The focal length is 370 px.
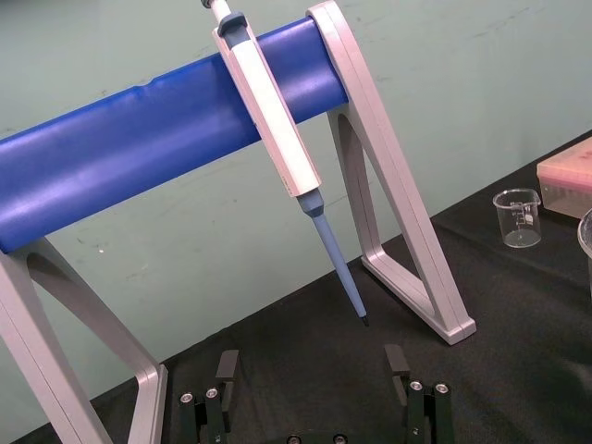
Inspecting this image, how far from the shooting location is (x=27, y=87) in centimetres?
52.8

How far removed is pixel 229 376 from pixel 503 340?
20.1 cm

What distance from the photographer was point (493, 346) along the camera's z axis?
256 mm

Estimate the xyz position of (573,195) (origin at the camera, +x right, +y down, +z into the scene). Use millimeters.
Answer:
(237, -23, 314)

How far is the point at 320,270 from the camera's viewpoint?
0.74 metres

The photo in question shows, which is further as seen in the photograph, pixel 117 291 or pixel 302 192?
pixel 117 291

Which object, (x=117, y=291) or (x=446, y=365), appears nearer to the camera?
(x=446, y=365)

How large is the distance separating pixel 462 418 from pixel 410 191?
14.7 cm

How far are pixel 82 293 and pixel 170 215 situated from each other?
12.89 inches

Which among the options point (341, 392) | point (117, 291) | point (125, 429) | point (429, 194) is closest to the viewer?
point (341, 392)

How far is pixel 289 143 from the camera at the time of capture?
22.7cm

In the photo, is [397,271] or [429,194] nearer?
[397,271]

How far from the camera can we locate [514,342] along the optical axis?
0.25 meters

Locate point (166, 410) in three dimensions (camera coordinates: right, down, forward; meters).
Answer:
(-0.126, 0.179, 0.346)

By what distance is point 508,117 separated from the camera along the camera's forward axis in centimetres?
79.1

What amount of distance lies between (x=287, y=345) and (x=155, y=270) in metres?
0.39

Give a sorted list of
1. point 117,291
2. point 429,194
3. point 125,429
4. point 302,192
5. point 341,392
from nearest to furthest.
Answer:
point 302,192 → point 341,392 → point 125,429 → point 117,291 → point 429,194

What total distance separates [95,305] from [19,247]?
0.307ft

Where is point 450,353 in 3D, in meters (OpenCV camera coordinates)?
(0.110, 0.095, 0.264)

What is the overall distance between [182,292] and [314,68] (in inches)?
20.98

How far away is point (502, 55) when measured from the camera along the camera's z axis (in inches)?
29.17

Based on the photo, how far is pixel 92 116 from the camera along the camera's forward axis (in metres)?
0.25

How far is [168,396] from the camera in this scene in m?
0.36
